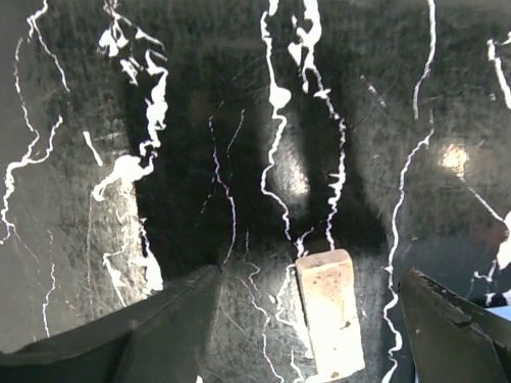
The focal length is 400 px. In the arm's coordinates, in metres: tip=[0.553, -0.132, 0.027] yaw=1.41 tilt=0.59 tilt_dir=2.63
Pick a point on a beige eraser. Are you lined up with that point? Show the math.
Beige eraser: pixel (325, 275)
Going straight down, the gripper lands at: (307, 275)
Gap right in the picture ~ 0.007 m
Gap up in the picture ~ -0.001 m
Picture right, in the arm's axes = (cos(yaw), sin(yaw)) = (cos(1.41), sin(1.41)) = (0.160, 0.987)
Picture up, in the arm's axes = (-sin(yaw), cos(yaw)) = (-0.987, 0.160)
Move = gap right * picture right + gap up * picture up = 0.007 * (0.160, 0.987) + (-0.001) * (-0.987, 0.160) = (0.002, 0.007) m
Target = tip + move = (0.553, -0.132) + (0.002, 0.007) = (0.555, -0.125) m
Length of the move = sqrt(0.002**2 + 0.007**2) = 0.007 m
Lined up (within 0.02 m)? 0.007 < 0.02, so yes
